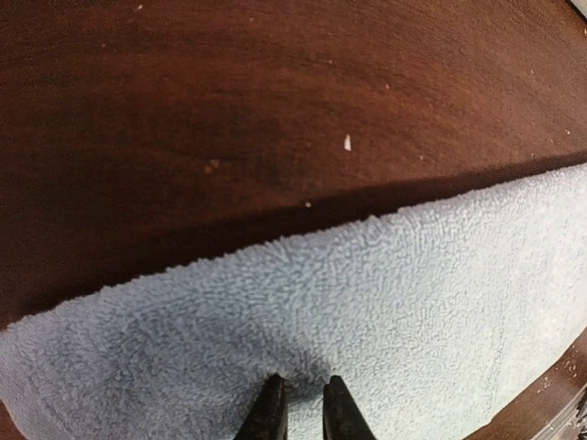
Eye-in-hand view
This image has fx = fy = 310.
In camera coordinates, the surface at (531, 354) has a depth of 5.7 in.
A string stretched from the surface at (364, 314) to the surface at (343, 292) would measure 0.5 in.
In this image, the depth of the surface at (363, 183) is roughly 3.6 in.
